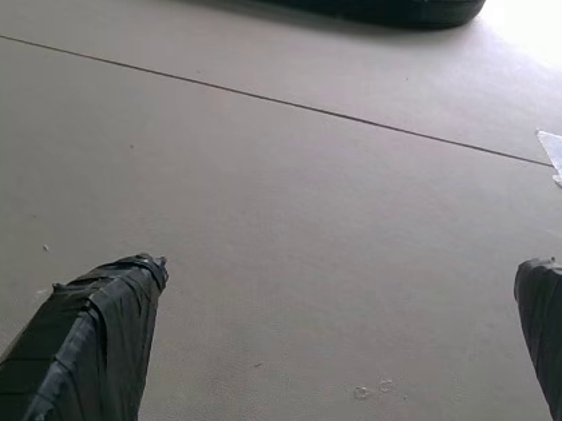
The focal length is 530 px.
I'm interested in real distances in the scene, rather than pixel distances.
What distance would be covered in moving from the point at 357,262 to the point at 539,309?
0.112 m

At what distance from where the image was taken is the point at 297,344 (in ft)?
0.551

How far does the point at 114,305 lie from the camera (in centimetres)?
7.7

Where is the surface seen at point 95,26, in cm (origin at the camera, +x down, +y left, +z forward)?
(-10.4, 10.5, 30.1)

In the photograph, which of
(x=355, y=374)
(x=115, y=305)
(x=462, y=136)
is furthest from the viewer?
(x=462, y=136)

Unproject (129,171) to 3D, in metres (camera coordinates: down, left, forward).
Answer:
(-0.016, 0.061, 0.214)

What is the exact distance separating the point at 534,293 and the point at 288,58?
26.1cm

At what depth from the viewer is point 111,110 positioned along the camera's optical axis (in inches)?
9.57

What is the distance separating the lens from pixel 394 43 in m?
0.383

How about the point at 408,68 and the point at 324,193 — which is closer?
the point at 324,193

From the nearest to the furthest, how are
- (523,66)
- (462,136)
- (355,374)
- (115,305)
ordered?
(115,305) → (355,374) → (462,136) → (523,66)

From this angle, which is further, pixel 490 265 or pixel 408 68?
pixel 408 68

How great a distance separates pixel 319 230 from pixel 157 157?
0.248ft

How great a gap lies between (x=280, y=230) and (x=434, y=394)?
8.2 cm

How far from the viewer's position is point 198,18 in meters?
0.341

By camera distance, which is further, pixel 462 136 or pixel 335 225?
pixel 462 136

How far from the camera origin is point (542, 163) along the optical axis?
30.4 cm

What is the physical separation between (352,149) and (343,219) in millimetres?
58

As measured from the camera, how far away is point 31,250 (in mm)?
172

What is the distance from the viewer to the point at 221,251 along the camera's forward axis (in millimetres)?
191

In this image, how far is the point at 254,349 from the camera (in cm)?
16.3

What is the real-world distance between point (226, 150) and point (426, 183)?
98 millimetres

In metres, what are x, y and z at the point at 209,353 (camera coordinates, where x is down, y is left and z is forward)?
(0.043, 0.022, 0.158)
